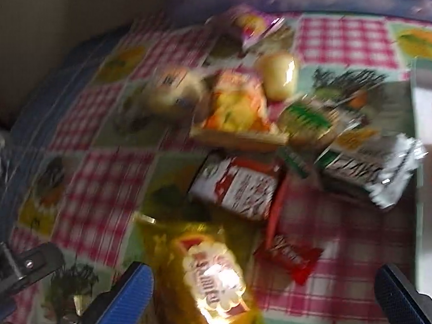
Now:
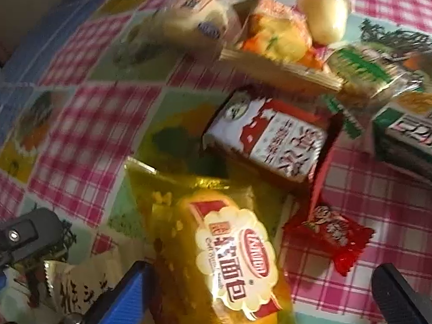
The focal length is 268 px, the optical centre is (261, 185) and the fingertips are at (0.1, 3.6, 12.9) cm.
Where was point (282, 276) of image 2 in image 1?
[251, 289]
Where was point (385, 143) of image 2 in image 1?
[327, 179]
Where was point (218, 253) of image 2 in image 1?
[199, 272]
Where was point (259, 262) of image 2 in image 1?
[229, 278]
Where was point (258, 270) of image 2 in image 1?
[229, 283]
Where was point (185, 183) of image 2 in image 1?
[176, 227]
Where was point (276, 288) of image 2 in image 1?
[246, 297]
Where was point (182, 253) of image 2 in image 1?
[174, 275]
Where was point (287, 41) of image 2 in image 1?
[240, 113]
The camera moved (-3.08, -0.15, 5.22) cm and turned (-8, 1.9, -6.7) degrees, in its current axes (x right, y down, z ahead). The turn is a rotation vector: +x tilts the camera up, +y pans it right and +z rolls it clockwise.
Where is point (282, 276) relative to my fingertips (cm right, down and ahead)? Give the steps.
Same point in image 1: (251, 289)
Lens distortion: small
Without the rotation = (251, 289) rotated by (8, -1.9, 6.7) degrees = (233, 246)
Shift in x = 233 - 282 = -49 px
Pixels from centre = 233 - 261 = -28 px
Depth = (focal length * move right - pixels from centre * move ahead) / shift = (268 * (-3.08) - (-28) * 5.22) / (-49) = (-825.44 - (-146.16)) / (-49) = -679.28 / (-49) = 13.9 cm
Right of the camera ~ 1.2 cm
Down from the camera ~ 4.9 cm
Offset = (right, down, depth) - fingertips = (1.2, 4.9, 13.9) - (0.1, 3.6, 12.9) = (1.1, 1.3, 1.0) cm
If I closed now, would that point be between the fingertips? maybe
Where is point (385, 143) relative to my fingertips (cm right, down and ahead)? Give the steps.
Same point in image 1: (327, 179)
Lens distortion: too large to triangulate
Depth by eye ~ 14.4 cm
Right of the camera ~ 7.3 cm
Down from the camera ~ -2.5 cm
Offset = (right, down, depth) - fingertips = (7.3, -2.5, 14.4) - (0.1, 3.6, 12.9) = (7.2, -6.1, 1.5) cm
If I closed now, would that point be between the fingertips? no
